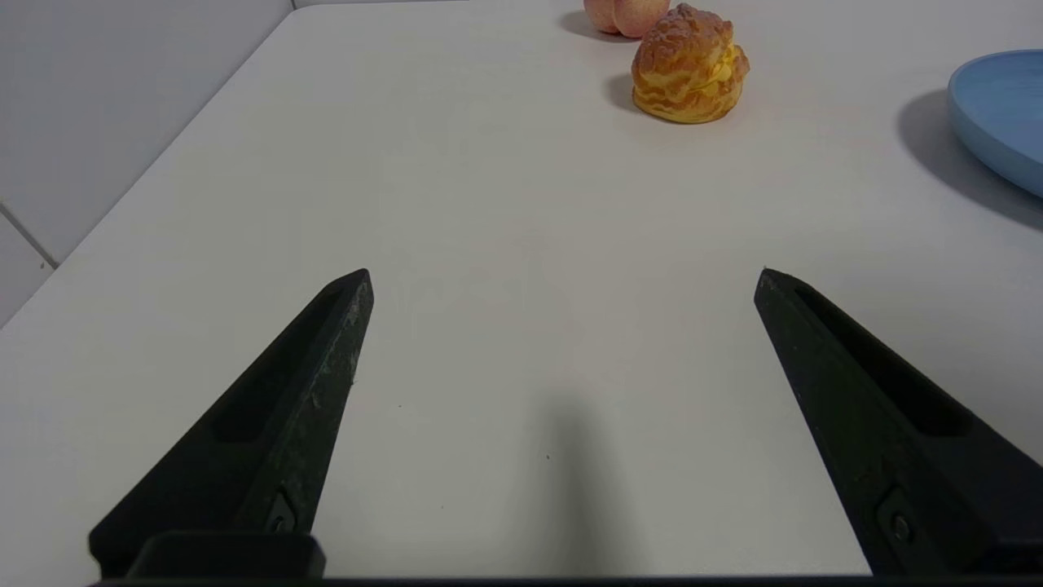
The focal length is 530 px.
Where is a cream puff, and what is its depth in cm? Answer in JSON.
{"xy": [689, 66], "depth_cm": 32.5}
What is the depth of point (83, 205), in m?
0.29
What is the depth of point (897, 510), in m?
0.08
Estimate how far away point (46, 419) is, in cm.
20.7
